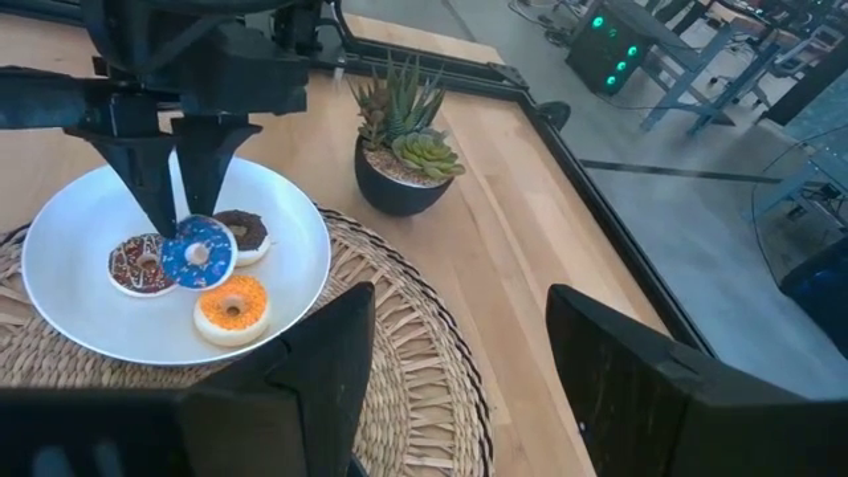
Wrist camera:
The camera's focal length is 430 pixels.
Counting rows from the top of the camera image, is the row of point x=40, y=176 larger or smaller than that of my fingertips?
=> smaller
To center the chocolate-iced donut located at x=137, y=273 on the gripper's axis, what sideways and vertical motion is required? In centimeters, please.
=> left 20.4 / down 6.8
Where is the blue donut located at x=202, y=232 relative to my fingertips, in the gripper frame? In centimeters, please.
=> left 16.1 / down 4.3 / forward 17.4
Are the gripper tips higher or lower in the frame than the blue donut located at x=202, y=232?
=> lower
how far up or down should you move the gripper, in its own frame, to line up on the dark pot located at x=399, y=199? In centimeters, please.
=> down 5.6
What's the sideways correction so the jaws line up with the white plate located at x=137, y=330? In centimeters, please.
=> left 19.7
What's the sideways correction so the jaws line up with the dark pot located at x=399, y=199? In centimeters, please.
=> left 3.7
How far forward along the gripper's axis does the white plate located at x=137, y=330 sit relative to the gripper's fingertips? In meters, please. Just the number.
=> 0.140
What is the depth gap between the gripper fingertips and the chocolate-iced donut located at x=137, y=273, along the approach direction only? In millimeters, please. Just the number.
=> 162
